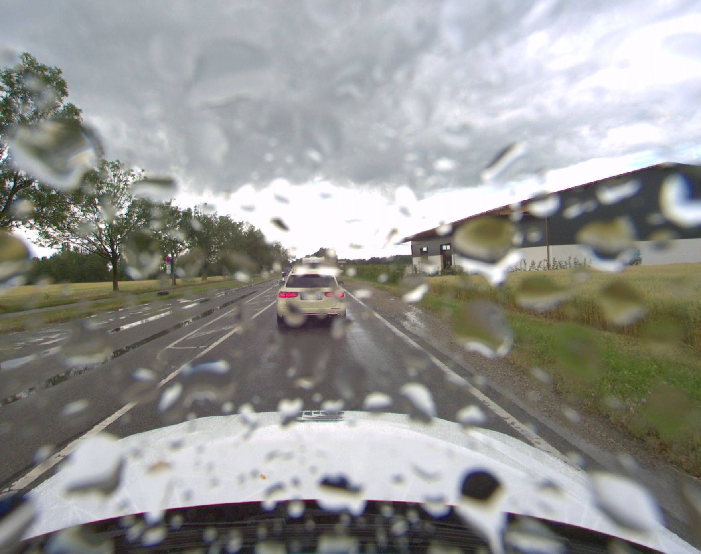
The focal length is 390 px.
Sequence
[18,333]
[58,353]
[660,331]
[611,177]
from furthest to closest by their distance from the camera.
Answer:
[611,177] > [18,333] > [660,331] > [58,353]

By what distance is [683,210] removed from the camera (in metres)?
42.5

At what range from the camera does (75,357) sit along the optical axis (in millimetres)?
6866

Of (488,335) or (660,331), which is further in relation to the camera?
(660,331)

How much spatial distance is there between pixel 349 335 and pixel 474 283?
11.2m

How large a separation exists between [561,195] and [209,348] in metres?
42.5

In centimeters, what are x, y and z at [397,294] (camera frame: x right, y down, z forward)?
(249, 98, 2238)

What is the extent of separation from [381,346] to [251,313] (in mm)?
6747

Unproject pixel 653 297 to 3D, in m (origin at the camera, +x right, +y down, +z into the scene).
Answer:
(6.51, 0.42, 9.29)

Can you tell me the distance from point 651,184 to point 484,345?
45391 millimetres

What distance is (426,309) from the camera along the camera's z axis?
547 inches

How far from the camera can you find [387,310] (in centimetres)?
1384

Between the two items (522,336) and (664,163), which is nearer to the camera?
(522,336)

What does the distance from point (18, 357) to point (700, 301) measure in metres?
13.5

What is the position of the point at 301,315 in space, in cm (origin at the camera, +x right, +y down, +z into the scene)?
(-125, 91, 941)

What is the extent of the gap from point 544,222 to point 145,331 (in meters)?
42.0

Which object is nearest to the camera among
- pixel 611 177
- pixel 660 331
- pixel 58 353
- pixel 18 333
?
pixel 58 353

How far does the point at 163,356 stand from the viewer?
6.63m

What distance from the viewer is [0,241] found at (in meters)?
21.3

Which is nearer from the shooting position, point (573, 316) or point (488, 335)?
point (488, 335)

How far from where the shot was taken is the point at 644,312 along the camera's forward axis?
30.7ft

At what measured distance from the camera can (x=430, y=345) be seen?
24.9ft

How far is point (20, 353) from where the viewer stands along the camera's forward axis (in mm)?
7467
